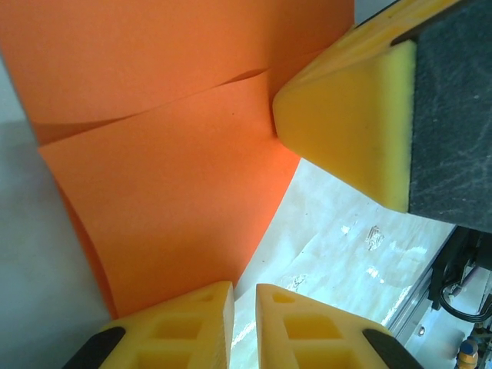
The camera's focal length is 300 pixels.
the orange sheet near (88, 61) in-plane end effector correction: 2.7 cm left, then 6.9 cm up
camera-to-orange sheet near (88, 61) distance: 5.2 cm
